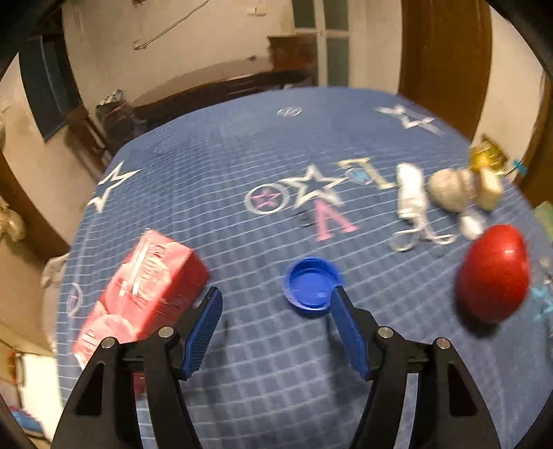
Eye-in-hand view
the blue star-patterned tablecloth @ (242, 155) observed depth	28.4 cm.
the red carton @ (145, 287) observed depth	12.7 cm.
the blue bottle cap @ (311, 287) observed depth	15.2 cm.
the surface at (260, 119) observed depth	35.7 cm.
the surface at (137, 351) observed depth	6.2 cm.
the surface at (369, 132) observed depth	31.7 cm.
